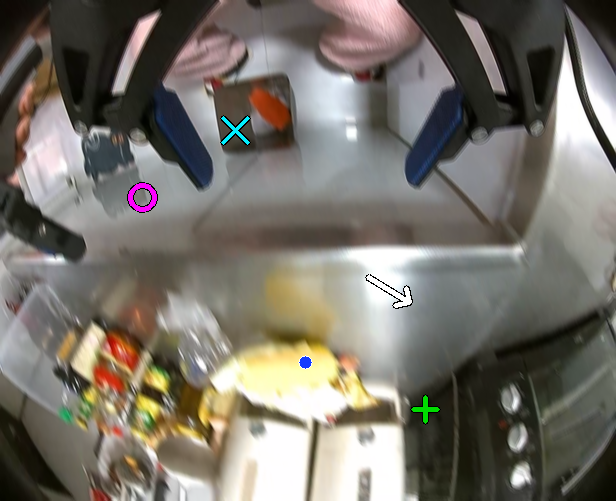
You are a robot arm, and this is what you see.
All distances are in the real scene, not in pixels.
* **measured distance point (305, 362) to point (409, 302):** 4 in
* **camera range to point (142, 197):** 17 in
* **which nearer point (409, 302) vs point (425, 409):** Point (409, 302)
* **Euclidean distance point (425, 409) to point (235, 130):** 33 in
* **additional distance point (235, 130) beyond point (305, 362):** 14 in
